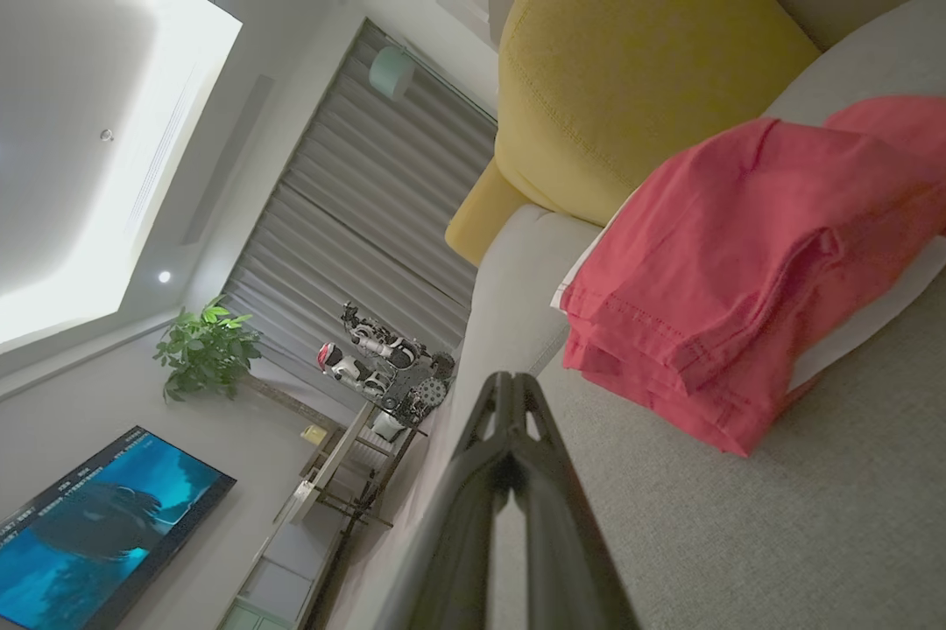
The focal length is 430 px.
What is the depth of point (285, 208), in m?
3.63
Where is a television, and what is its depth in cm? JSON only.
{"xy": [78, 517], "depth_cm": 210.7}
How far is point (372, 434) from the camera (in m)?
3.75
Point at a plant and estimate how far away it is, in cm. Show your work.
Position in the image: (204, 354)
Endpoints: (174, 400), (234, 314)
Size in the image = sqrt((234 - 174)^2 + (400 - 314)^2) = 105 px
Actual size: about 75.6 cm
Distance = focal length * actual size / size in the image = 430 * 75.6 / 105 = 309.6 cm
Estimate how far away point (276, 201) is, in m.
3.61
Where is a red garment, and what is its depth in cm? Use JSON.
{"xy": [779, 262], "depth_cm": 17.8}
